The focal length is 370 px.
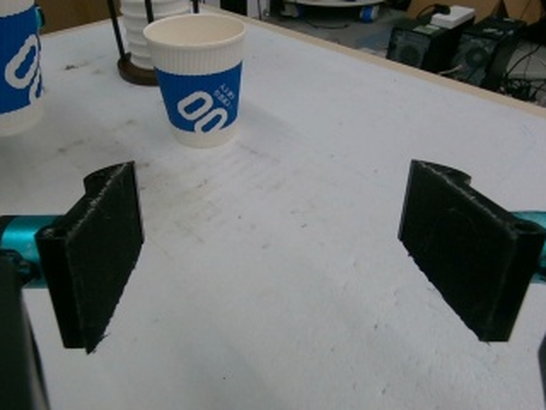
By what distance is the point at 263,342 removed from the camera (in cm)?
19.1

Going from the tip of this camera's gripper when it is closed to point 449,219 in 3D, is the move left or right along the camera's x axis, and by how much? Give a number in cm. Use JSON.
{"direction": "right", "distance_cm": 4.2}

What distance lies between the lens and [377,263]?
234 mm

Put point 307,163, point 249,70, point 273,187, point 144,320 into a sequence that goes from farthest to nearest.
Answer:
point 249,70, point 307,163, point 273,187, point 144,320

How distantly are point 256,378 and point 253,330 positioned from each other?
2.5cm

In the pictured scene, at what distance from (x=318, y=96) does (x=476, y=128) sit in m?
0.153

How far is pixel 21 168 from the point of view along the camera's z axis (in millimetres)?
291

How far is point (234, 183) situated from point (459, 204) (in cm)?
21.1

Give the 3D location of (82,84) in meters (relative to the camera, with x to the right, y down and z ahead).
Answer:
(-0.220, -0.140, 0.411)

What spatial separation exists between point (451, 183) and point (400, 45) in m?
1.619

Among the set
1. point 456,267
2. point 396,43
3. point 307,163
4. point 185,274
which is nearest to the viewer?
point 456,267

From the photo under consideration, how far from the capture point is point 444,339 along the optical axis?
19.9 centimetres

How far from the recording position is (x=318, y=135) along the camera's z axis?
1.118 ft

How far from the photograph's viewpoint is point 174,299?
8.15 inches

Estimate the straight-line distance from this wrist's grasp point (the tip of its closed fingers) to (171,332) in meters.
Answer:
0.114

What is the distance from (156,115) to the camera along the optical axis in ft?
1.187

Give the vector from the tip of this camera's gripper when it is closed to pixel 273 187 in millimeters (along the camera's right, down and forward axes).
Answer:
(1, -20, 172)

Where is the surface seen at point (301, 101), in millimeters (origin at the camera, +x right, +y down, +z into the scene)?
(29, -108, 391)

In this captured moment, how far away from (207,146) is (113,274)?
0.245m

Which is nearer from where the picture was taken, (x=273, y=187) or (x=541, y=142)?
(x=273, y=187)

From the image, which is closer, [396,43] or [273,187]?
[273,187]

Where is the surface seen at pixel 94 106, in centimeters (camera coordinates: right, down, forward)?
(-18.6, -10.3, 37.2)

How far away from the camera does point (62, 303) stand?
69mm

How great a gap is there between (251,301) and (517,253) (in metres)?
0.155

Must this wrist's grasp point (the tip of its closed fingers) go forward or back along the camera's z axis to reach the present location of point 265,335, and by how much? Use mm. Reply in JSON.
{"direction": "forward", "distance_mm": 81}

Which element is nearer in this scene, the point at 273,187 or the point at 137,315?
the point at 137,315

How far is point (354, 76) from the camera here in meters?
0.442
